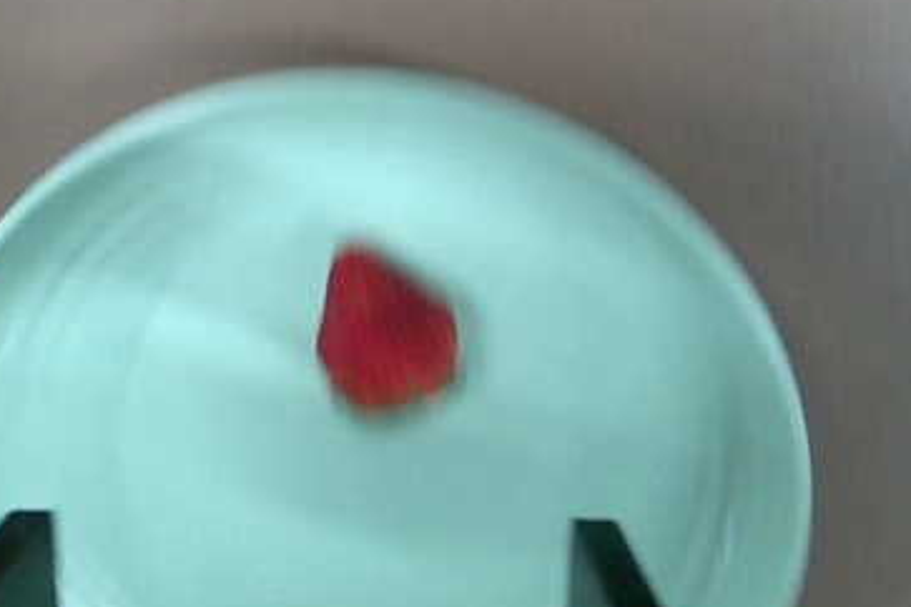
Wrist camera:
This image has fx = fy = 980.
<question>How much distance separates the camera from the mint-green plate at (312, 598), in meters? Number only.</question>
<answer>0.250</answer>
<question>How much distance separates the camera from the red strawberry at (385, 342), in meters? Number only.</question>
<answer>0.201</answer>
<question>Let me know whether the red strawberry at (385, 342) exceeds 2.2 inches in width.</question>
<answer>no</answer>
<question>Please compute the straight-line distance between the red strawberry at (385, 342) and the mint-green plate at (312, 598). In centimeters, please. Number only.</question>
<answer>8.9</answer>
